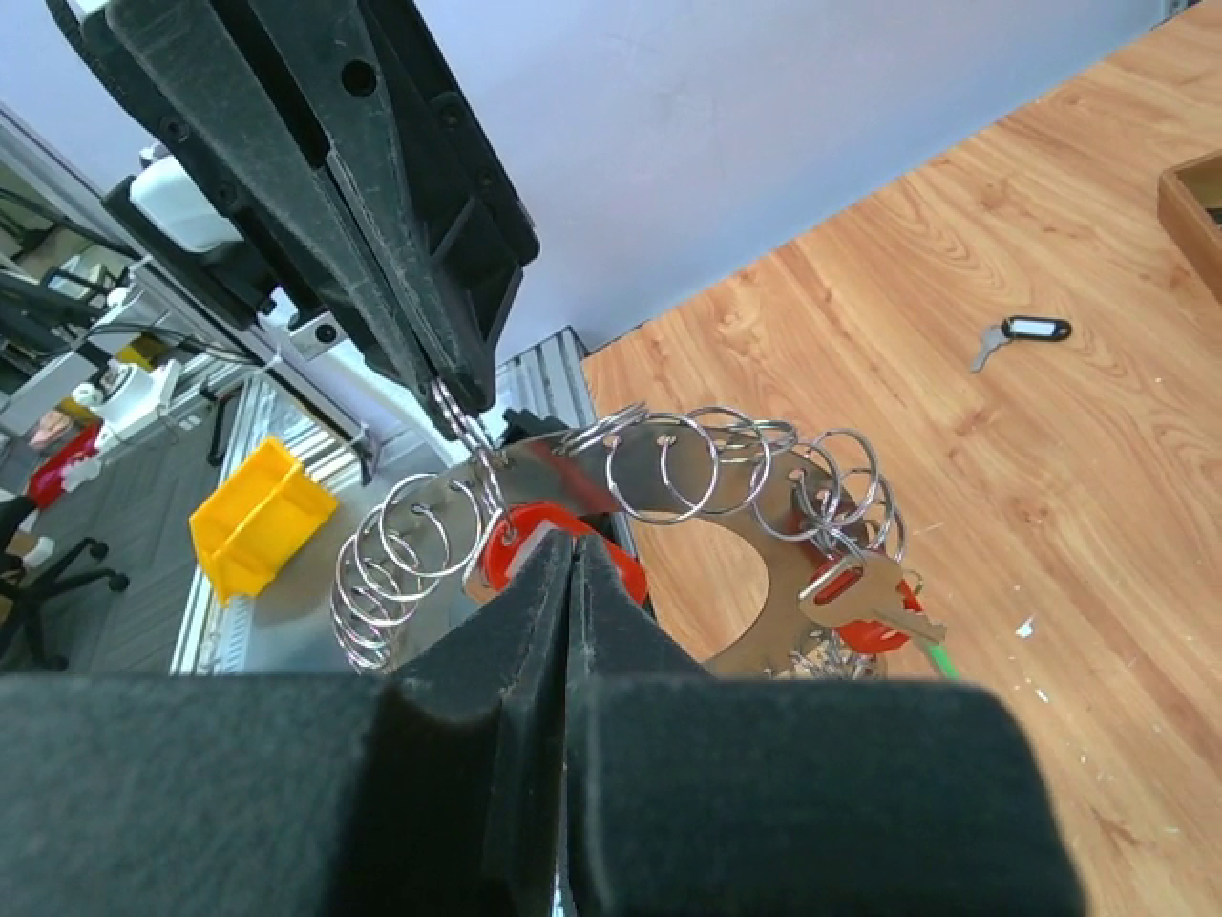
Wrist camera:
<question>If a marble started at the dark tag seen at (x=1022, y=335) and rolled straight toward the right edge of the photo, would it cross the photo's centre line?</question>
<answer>No.</answer>
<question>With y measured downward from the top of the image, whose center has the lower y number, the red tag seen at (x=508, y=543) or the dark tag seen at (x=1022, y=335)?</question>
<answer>The dark tag.</answer>
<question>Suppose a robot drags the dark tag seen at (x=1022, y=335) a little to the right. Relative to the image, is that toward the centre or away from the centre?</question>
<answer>Away from the centre.</answer>
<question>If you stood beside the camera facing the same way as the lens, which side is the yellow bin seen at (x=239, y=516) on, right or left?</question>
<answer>Left.</answer>
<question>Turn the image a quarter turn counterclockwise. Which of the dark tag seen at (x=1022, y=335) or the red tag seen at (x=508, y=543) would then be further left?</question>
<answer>The dark tag.</answer>
